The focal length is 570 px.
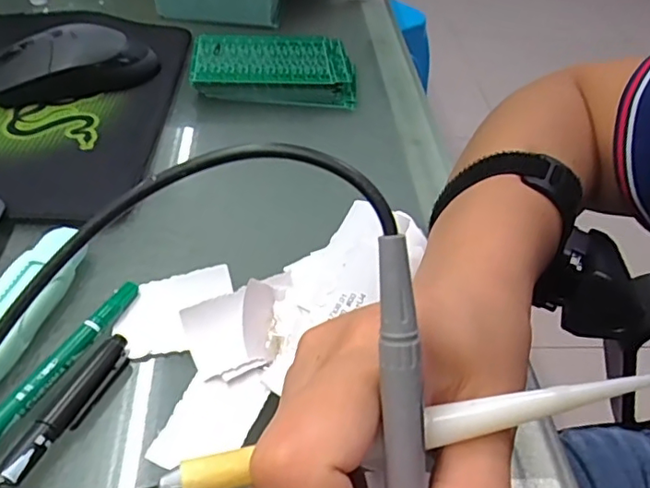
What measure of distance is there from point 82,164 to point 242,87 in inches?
4.99

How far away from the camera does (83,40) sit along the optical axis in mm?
398

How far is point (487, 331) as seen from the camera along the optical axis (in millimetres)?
171

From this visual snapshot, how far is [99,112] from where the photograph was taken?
0.394 meters

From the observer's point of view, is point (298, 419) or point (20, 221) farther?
point (20, 221)

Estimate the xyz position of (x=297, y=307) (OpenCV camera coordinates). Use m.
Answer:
(-0.012, 0.029, 0.259)

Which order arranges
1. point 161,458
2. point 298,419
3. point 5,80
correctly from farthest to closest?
1. point 5,80
2. point 161,458
3. point 298,419

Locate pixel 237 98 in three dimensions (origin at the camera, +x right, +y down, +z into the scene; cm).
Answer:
(-6.4, -10.7, 42.1)

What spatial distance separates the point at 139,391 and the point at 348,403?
146 mm

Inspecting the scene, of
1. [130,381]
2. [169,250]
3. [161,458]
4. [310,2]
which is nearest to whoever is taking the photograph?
[161,458]

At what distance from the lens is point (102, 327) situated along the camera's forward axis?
0.851 ft

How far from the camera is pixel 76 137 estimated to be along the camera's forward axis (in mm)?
374

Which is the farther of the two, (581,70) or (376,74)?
(376,74)

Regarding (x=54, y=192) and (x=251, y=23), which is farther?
(x=251, y=23)

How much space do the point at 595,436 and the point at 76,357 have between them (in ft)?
1.287

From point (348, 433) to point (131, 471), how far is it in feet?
0.435

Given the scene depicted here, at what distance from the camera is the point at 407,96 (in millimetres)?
444

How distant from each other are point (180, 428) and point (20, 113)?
10.57 inches

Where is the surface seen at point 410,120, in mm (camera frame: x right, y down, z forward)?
(63, -91, 416)

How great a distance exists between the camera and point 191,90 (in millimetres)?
413

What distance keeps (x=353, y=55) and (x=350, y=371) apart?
397 mm

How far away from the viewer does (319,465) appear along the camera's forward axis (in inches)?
4.80

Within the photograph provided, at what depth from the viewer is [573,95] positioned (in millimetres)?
337
